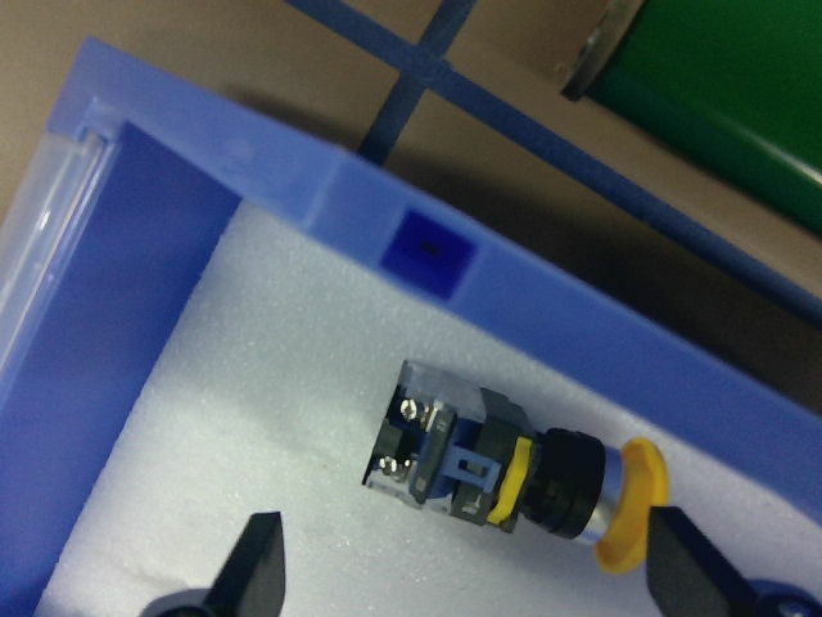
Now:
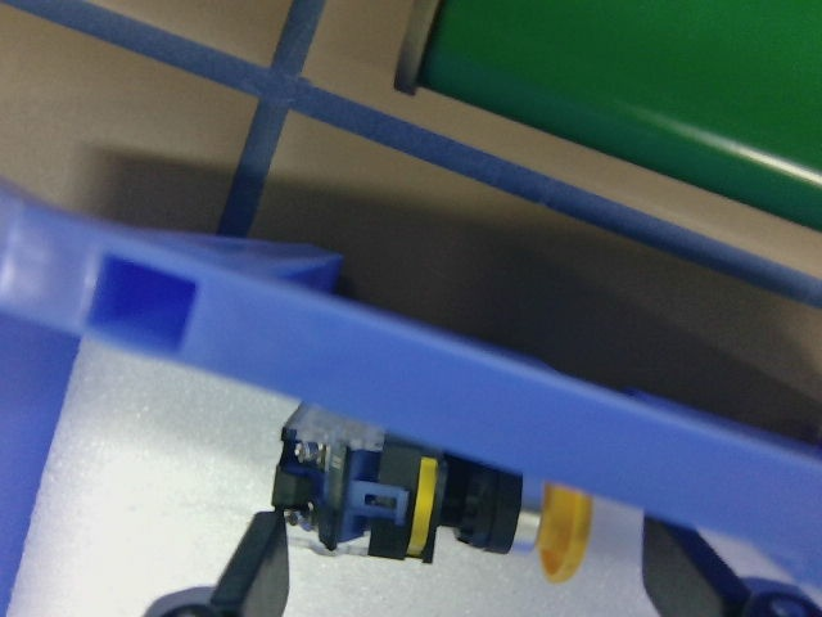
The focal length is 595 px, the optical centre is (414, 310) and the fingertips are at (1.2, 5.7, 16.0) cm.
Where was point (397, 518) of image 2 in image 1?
[485, 486]
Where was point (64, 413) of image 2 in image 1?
[176, 332]
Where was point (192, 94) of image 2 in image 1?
[338, 56]
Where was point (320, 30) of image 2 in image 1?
[470, 18]
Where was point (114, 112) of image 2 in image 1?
[262, 59]
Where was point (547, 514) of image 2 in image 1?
[620, 514]
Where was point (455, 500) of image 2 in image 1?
[538, 481]
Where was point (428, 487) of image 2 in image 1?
[521, 463]
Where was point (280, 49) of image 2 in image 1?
[430, 29]
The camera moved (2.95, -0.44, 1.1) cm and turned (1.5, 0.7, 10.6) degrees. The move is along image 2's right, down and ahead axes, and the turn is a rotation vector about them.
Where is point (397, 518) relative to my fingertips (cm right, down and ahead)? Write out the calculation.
Same point in image 1: (485, 486)
Lens distortion: small
Corrected for the turn = (485, 486) rotated by (-1.5, -0.7, -10.6) degrees = (511, 487)
Shift in x = 511 − 397 = 114 px
Pixels from centre = 511 − 414 = 97 px
Depth = (focal length × move right − pixels from centre × move ahead) ÷ shift = (595 × 2.95 − 97 × 1.1) ÷ 114 = (1755.25 − 106.7) ÷ 114 = 1648.55 ÷ 114 = 14.5 cm
Right of the camera = (x − centre x) × depth ÷ focal length = (397 − 414) × 14.5 ÷ 595 = -0.4 cm
Down from the camera = (y − centre y) × depth ÷ focal length = (518 − 310) × 14.5 ÷ 595 = 5.1 cm
Offset = (right, down, depth) − fingertips = (-0.4, 5.1, 14.5) − (1.2, 5.7, 16.0) = (-1.6, -0.6, -1.5) cm
Between the fingers? yes
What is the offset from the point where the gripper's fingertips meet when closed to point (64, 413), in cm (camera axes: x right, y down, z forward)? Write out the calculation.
Same point in image 1: (176, 332)
Lens distortion: small
Corrected for the turn = (176, 332) rotated by (-1.5, -0.7, -10.6) degrees = (177, 392)
Shift in x = 177 − 64 = 113 px
Pixels from centre = 177 − 414 = -237 px
Depth = (focal length × move right − pixels from centre × move ahead) ÷ shift = (595 × 2.95 − (-237) × 1.1) ÷ 113 = (1755.25 − (-260.7)) ÷ 113 = 2015.95 ÷ 113 = 17.8 cm
Right of the camera = (x − centre x) × depth ÷ focal length = (64 − 414) × 17.8 ÷ 595 = -10.5 cm
Down from the camera = (y − centre y) × depth ÷ focal length = (413 − 310) × 17.8 ÷ 595 = 3.1 cm
Offset = (right, down, depth) − fingertips = (-10.5, 3.1, 17.8) − (1.2, 5.7, 16.0) = (-11.7, -2.6, 1.8) cm
Between the fingers? no
